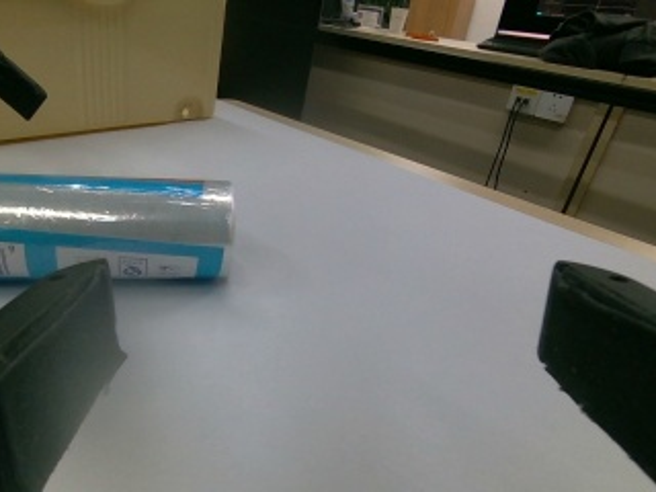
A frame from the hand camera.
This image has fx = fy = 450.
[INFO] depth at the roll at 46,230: 217 millimetres
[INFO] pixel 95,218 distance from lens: 225 millimetres
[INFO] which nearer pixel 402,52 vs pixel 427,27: pixel 402,52
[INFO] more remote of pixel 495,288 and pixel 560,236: pixel 560,236
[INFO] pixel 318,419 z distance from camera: 195 millimetres
